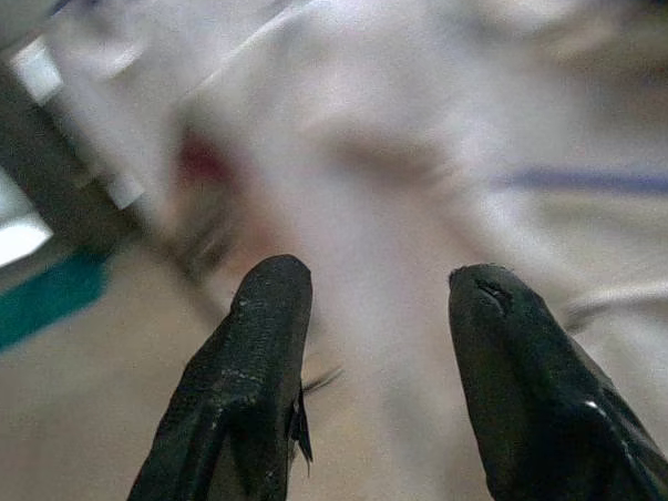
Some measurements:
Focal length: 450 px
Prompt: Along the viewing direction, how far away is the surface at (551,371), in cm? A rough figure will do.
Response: 6 cm

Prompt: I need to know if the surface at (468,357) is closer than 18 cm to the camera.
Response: yep

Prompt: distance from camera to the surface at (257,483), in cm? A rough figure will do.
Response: 7 cm

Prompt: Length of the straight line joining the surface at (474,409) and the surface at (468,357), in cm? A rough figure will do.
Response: 1 cm

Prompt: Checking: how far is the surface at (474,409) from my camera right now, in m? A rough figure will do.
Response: 0.09 m

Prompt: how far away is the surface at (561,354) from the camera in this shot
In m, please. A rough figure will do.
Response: 0.07 m

